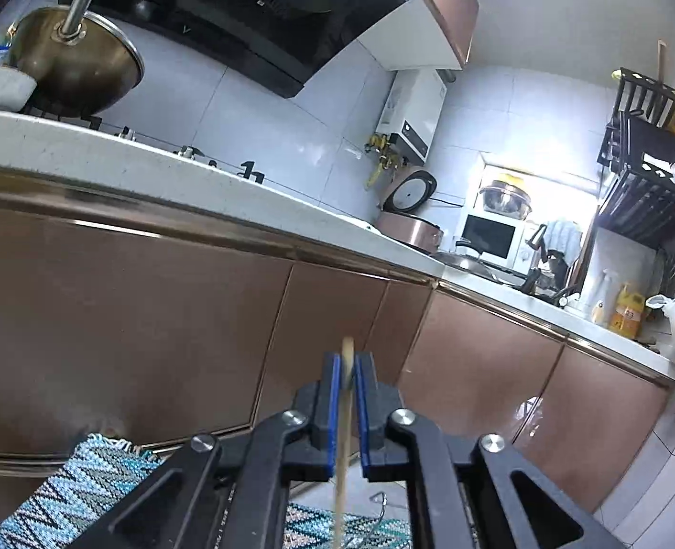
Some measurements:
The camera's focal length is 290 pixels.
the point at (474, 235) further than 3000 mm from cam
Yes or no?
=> no
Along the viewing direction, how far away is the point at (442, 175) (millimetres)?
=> around 1473 mm
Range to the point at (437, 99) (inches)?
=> around 52.4 in
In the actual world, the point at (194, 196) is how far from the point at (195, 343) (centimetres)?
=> around 18.1 cm
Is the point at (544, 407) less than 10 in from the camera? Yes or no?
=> no
